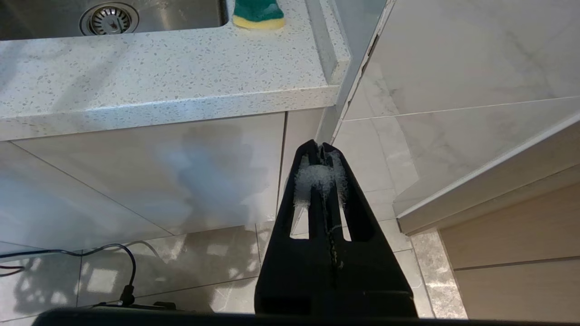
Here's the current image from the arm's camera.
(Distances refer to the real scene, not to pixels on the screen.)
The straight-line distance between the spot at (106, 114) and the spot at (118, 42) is 8.6 cm.
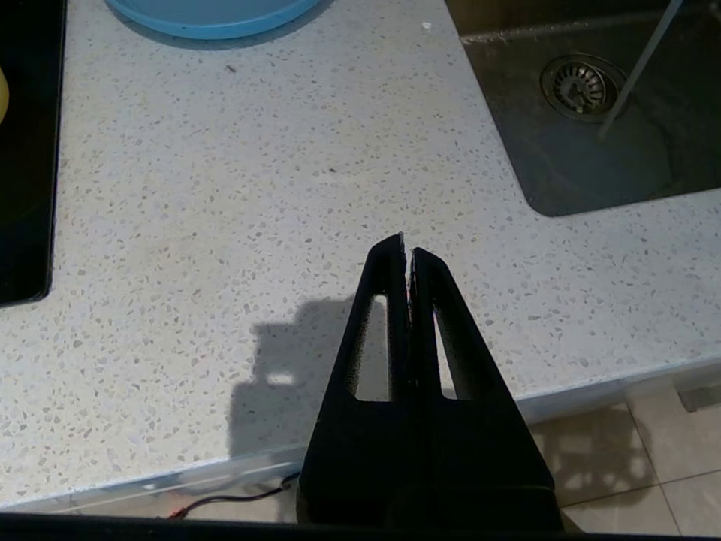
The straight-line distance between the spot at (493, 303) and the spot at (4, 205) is 30.0 cm.
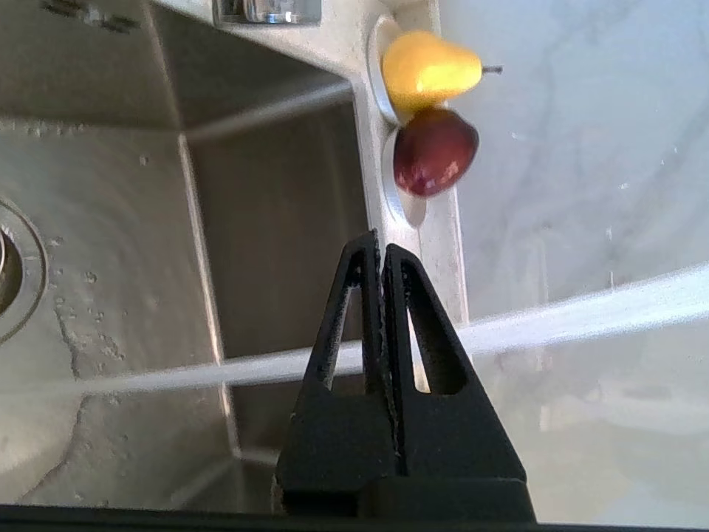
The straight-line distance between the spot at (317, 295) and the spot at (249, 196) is 13.5 cm.
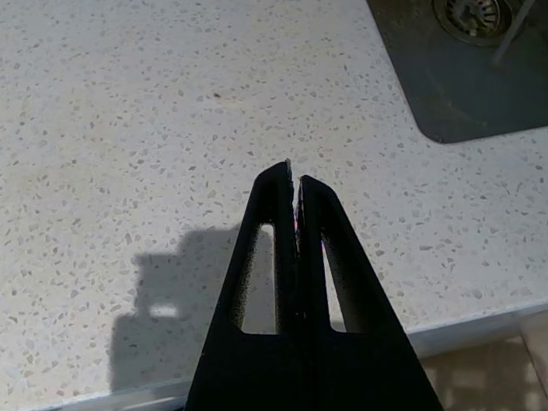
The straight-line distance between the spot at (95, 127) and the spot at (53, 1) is 10.8 cm.
